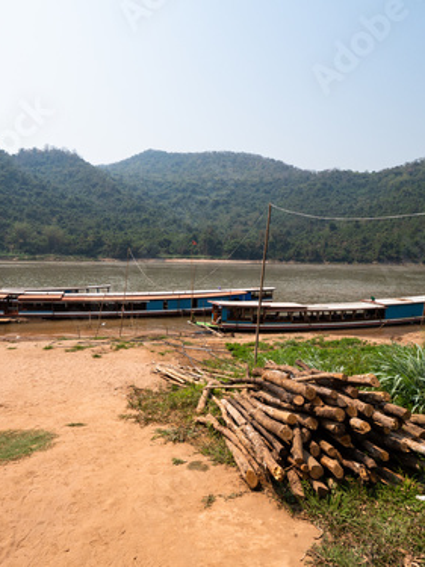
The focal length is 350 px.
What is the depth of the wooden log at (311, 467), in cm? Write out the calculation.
Edges: (303, 453), (324, 473)
Physical size: about 36.6 cm
Apparent size = sqrt((324 - 303)^2 + (473 - 453)^2) = 29 px
Depth = focal length * physical size / apparent size = 350 * 36.6 / 29 = 441.7 cm
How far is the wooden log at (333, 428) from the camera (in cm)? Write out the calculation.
Edges: (320, 425), (345, 430)
Physical size: about 34.8 cm
Apparent size = sqrt((345 - 320)^2 + (430 - 425)^2) = 25 px
Depth = focal length * physical size / apparent size = 350 * 34.8 / 25 = 487.2 cm
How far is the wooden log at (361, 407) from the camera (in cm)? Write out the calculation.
Edges: (349, 400), (374, 410)
Physical size: about 35.2 cm
Apparent size = sqrt((374 - 349)^2 + (410 - 400)^2) = 27 px
Depth = focal length * physical size / apparent size = 350 * 35.2 / 27 = 456.3 cm
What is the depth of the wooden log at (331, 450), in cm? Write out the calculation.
Edges: (318, 441), (341, 459)
Physical size: about 38.0 cm
Apparent size = sqrt((341 - 318)^2 + (459 - 441)^2) = 29 px
Depth = focal length * physical size / apparent size = 350 * 38.0 / 29 = 458.6 cm
